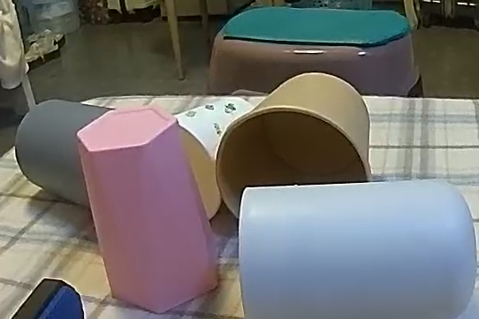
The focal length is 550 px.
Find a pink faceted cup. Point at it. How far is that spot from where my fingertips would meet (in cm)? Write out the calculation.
Where the fingertips would meet: at (304, 283), depth ~ 12.9 cm
Pink faceted cup: at (147, 208), depth ~ 25.4 cm
Ahead = object depth - fingertip depth = 25.4 - 12.9 = 12.5 cm
Right of the fingertips ~ -7.5 cm
Down from the fingertips ~ 0.0 cm
Straight-line distance = sqrt(ahead**2 + right**2 + down**2) = sqrt(12.5**2 + (-7.5)**2 + 0.0**2) = 14.6 cm
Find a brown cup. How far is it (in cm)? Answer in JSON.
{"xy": [297, 137], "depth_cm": 36.0}
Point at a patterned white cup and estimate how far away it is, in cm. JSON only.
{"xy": [204, 128], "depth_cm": 32.8}
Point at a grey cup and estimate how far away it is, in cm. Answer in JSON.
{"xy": [49, 159], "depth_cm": 34.5}
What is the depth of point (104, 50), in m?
2.480
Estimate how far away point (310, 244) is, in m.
0.225
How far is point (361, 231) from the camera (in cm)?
22.6
